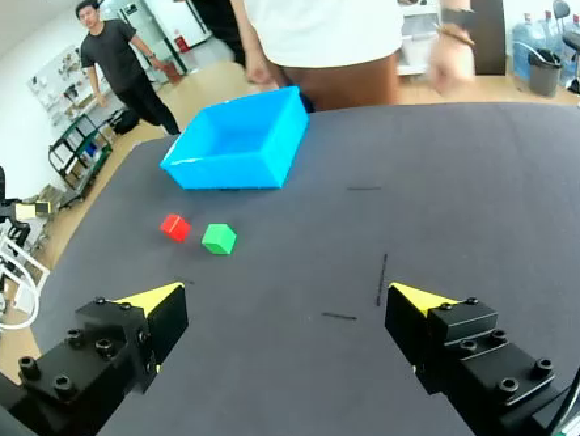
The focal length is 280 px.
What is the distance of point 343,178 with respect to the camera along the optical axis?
36.7cm

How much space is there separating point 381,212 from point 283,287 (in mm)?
142

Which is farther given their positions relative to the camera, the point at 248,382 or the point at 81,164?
the point at 81,164

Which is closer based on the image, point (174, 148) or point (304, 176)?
point (304, 176)

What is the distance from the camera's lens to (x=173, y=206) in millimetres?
489

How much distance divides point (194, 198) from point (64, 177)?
3.490 metres

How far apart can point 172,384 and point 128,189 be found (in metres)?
0.511

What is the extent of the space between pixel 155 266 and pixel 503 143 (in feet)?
1.813

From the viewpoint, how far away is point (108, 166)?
8.924ft

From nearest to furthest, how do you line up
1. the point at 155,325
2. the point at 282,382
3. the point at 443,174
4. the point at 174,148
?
the point at 155,325 < the point at 282,382 < the point at 443,174 < the point at 174,148

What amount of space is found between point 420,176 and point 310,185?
0.150 meters

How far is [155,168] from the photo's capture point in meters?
0.618

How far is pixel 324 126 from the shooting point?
0.450 meters

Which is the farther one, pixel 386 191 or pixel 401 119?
pixel 401 119

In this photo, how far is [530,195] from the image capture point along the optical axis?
0.231 m

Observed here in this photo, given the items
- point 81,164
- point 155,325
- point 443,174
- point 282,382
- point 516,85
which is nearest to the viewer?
point 155,325

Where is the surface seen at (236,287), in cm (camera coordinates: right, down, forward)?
(-6.6, 8.7, 33.3)

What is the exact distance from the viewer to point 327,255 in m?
0.309

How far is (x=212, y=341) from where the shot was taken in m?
0.298

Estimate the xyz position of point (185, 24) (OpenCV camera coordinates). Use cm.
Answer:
(-153.6, -273.1, 304.7)

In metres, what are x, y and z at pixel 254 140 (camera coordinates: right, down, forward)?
(-0.067, -0.145, 0.507)

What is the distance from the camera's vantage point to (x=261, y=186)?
0.411m

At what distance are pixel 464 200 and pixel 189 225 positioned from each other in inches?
15.55
